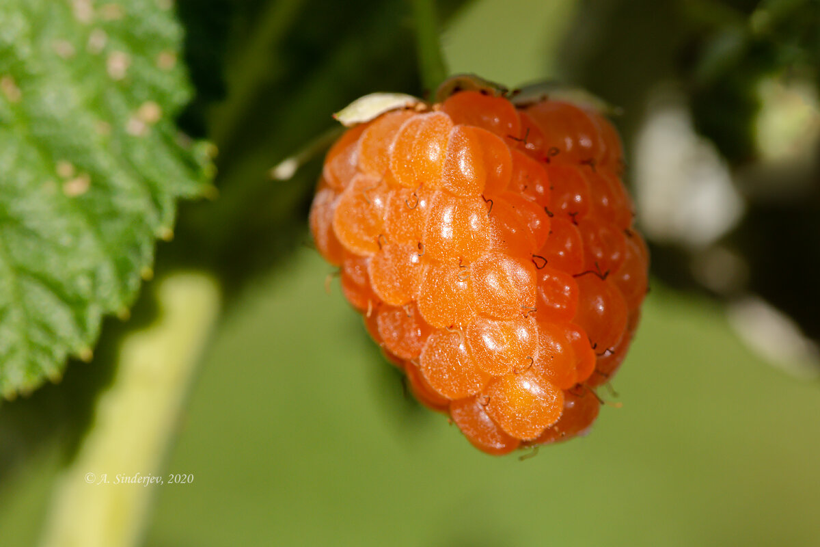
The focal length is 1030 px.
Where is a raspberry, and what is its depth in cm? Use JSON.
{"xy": [489, 258], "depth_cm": 5.4}
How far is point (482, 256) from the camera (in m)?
0.054
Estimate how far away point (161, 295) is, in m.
0.070
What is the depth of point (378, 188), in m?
0.057
